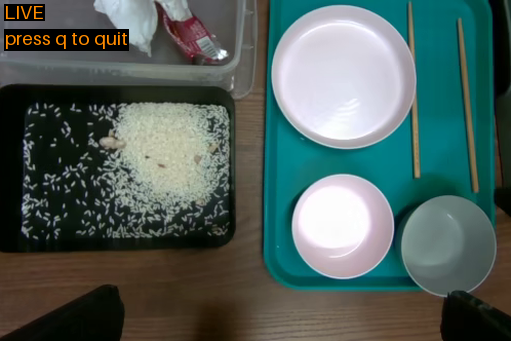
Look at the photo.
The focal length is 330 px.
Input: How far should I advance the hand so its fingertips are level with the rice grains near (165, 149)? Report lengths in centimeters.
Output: 31.7 centimetres.
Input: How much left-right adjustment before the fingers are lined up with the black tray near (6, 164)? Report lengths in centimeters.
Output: Left 32.2 centimetres.
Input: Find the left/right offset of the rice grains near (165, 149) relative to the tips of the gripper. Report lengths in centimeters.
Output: Left 14.7 centimetres.
